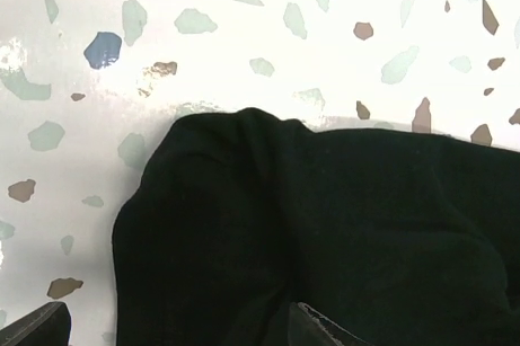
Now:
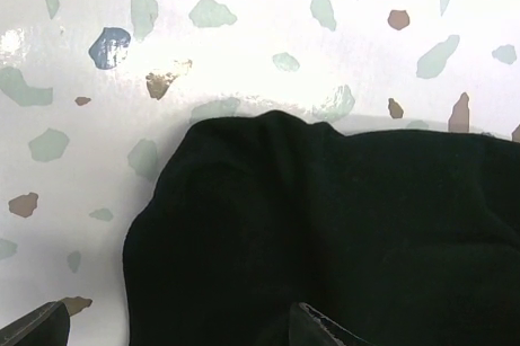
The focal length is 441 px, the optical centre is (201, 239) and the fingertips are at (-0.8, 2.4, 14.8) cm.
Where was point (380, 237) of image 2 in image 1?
[349, 226]
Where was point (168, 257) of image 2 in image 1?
[154, 241]
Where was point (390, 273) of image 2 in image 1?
[359, 260]
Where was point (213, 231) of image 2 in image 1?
[195, 218]
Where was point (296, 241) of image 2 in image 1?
[271, 228]
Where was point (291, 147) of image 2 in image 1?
[266, 141]
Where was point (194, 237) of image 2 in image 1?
[177, 222]
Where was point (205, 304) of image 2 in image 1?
[188, 287]
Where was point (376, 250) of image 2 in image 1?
[345, 238]
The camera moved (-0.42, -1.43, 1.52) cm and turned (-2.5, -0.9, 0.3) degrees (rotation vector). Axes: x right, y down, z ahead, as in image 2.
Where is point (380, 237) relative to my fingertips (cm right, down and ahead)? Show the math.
Match in image 1: (349, 226)
Lens distortion: small
Corrected for the turn = (349, 226) rotated by (2.5, 0.9, -0.3) degrees = (357, 206)
Shift in y = 206 − 237 = -31 px
Pixels from centre = 206 − 239 = -33 px
Depth = (focal length × move down − pixels from centre × move ahead) ÷ shift = (441 × (-1.43) − (-33) × 1.52) ÷ (-31) = (-630.63 − (-50.16)) ÷ (-31) = -580.47 ÷ (-31) = 18.7 cm
Right of the camera = (x − centre x) × depth ÷ focal length = (380 − 201) × 18.7 ÷ 441 = 7.6 cm
Down from the camera = (y − centre y) × depth ÷ focal length = (237 − 239) × 18.7 ÷ 441 = -0.1 cm
From the fingertips = (right, down, depth) − fingertips = (7.6, -0.1, 18.7) − (-0.8, 2.4, 14.8) = (8.4, -2.5, 3.9) cm
Between the fingers? no
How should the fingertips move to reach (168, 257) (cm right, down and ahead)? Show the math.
Match in image 1: (154, 241)
Lens distortion: small
Corrected for the turn = (154, 241) rotated by (2.5, 0.9, -0.3) degrees = (161, 222)
Shift in y = 222 − 257 = -35 px
Pixels from centre = 222 − 239 = -17 px
Depth = (focal length × move down − pixels from centre × move ahead) ÷ shift = (441 × (-1.43) − (-17) × 1.52) ÷ (-35) = (-630.63 − (-25.84)) ÷ (-35) = -604.79 ÷ (-35) = 17.3 cm
Right of the camera = (x − centre x) × depth ÷ focal length = (168 − 201) × 17.3 ÷ 441 = -1.3 cm
Down from the camera = (y − centre y) × depth ÷ focal length = (257 − 239) × 17.3 ÷ 441 = 0.7 cm
From the fingertips = (right, down, depth) − fingertips = (-1.3, 0.7, 17.3) − (-0.8, 2.4, 14.8) = (-0.5, -1.7, 2.5) cm
Between the fingers? no
